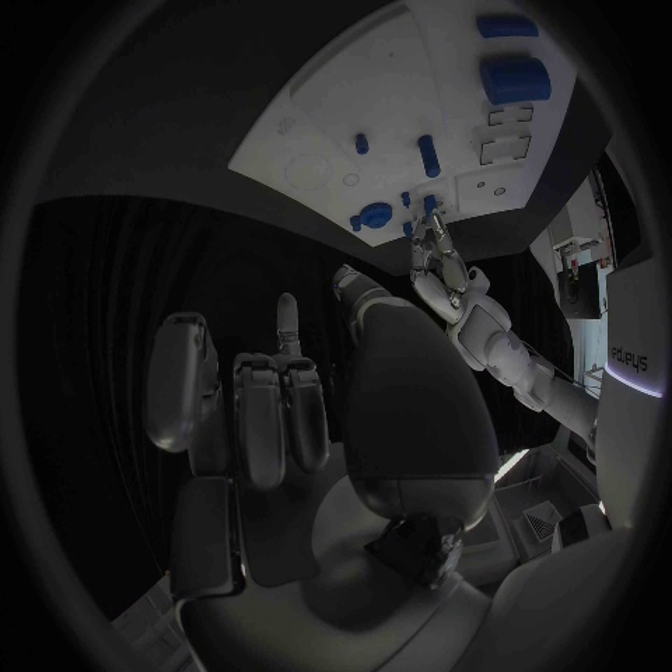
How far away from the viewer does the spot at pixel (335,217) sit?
32.9 cm

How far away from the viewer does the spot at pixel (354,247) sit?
48.7 cm

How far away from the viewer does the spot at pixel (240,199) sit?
23.8 cm

